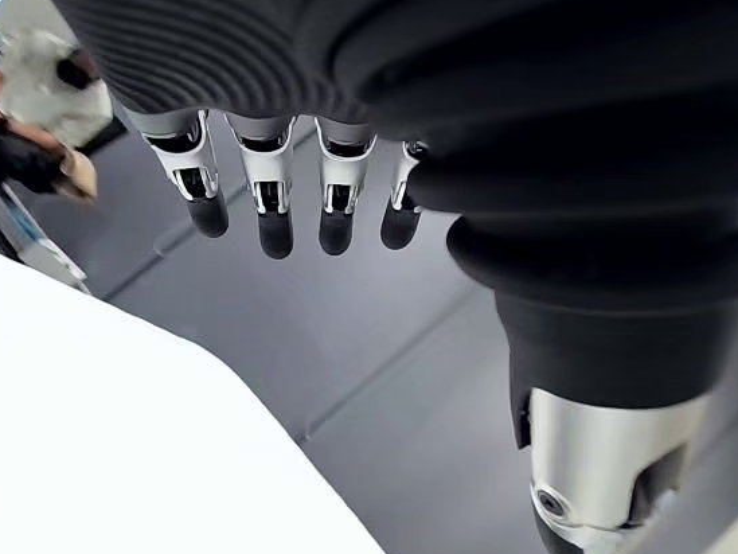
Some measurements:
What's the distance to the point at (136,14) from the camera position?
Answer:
about 65 mm
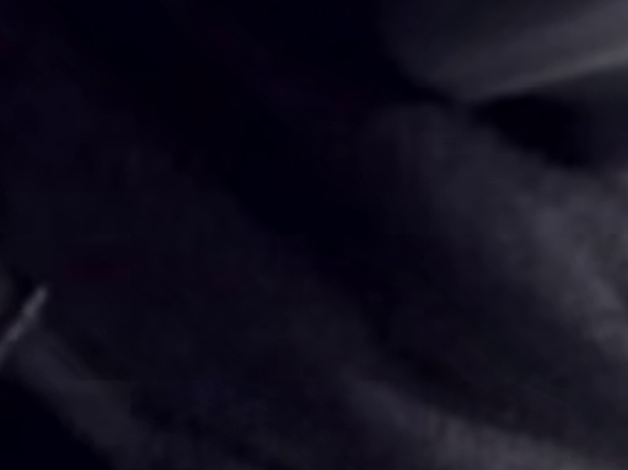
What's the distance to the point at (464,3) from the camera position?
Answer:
about 65 mm
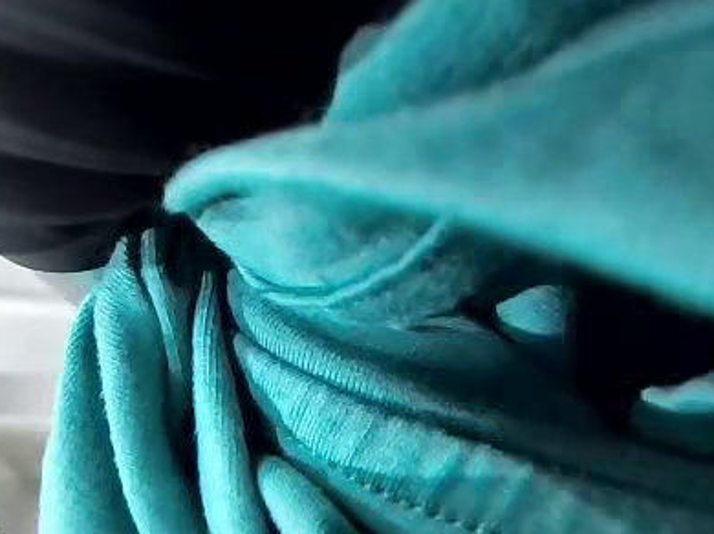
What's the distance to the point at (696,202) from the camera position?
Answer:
about 45 mm
